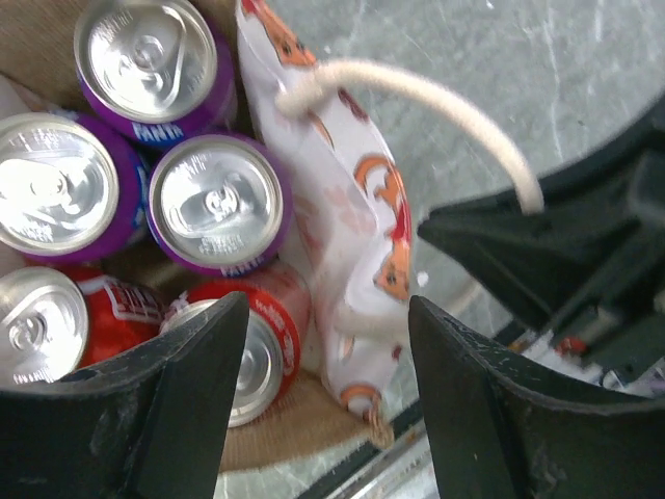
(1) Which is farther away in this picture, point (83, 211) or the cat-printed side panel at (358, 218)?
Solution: The cat-printed side panel at (358, 218).
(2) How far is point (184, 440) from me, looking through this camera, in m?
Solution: 0.086 m.
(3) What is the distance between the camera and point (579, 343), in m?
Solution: 0.172 m.
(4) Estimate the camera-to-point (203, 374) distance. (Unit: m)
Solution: 0.098 m.
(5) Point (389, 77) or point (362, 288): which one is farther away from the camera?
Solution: Point (362, 288).
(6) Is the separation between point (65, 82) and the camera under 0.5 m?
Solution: Yes.
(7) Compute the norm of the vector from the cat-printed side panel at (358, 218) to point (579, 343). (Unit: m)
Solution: 0.110 m.
